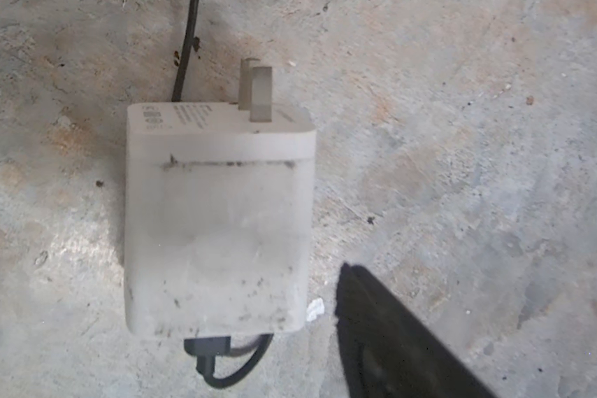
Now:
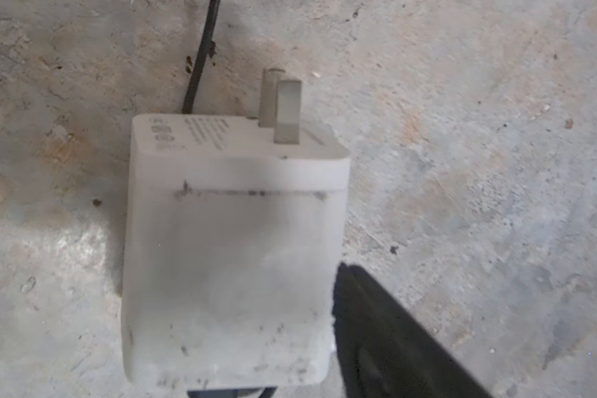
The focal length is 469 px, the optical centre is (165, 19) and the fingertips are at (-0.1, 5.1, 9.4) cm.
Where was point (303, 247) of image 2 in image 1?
[276, 210]
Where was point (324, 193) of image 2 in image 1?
[293, 162]
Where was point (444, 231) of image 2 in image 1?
[417, 202]
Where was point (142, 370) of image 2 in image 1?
[141, 321]
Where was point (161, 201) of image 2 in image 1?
[151, 174]
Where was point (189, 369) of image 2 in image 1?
[182, 319]
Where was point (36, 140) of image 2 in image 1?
[44, 129]
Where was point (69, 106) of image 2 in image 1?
[72, 99]
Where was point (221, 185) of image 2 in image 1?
[202, 158]
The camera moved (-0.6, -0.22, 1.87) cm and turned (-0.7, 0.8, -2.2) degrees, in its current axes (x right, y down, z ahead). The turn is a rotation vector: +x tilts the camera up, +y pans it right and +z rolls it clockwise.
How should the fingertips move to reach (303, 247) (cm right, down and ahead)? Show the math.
Same point in image 1: (276, 210)
Lens distortion: small
Without the rotation = (276, 210) rotated by (0.7, -0.8, 2.2) degrees = (261, 207)
Shift in x = 261 - 303 = -42 px
Pixels from centre = 261 - 165 = 96 px
Depth = (focal length * move right - pixels from centre * move ahead) / shift = (469 * (-0.6) - 96 * 1.87) / (-42) = (-281.4 - 179.52) / (-42) = -460.92 / (-42) = 11.0 cm
Right of the camera ≈ 3.2 cm
Down from the camera ≈ 5.0 cm
From the fingertips = (right, down, depth) - fingertips = (3.2, 5.0, 11.0) - (-0.1, 5.1, 9.4) = (3.3, -0.1, 1.6) cm
Between the fingers? maybe
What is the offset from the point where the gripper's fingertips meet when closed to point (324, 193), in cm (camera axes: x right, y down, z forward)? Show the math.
Same point in image 1: (293, 162)
Lens distortion: small
Without the rotation = (293, 162) rotated by (0.7, -0.8, 2.2) degrees = (280, 160)
Shift in x = 280 - 324 = -44 px
Pixels from centre = 280 - 165 = 115 px
Depth = (focal length * move right - pixels from centre * move ahead) / shift = (469 * (-0.6) - 115 * 1.87) / (-44) = (-281.4 - 215.05) / (-44) = -496.45 / (-44) = 11.3 cm
Right of the camera ≈ 3.9 cm
Down from the camera ≈ 3.9 cm
From the fingertips = (right, down, depth) - fingertips = (3.9, 3.9, 11.3) - (-0.1, 5.1, 9.4) = (4.0, -1.2, 1.9) cm
Between the fingers? no
